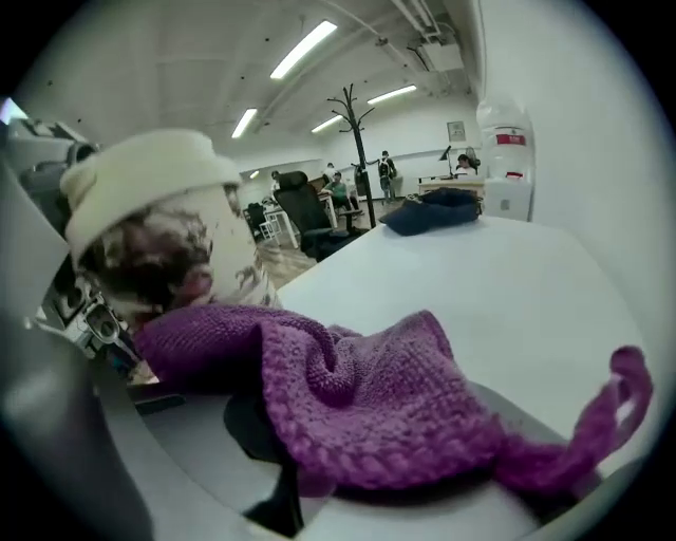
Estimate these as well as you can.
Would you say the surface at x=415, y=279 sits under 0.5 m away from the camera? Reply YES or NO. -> YES.
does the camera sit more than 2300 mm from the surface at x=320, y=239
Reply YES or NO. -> NO.
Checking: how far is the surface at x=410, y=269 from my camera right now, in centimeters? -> 25.1 cm.
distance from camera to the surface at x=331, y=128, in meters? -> 4.459 m.
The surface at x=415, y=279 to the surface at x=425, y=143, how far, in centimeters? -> 548.2 cm.
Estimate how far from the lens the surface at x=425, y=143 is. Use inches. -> 137.6 in.
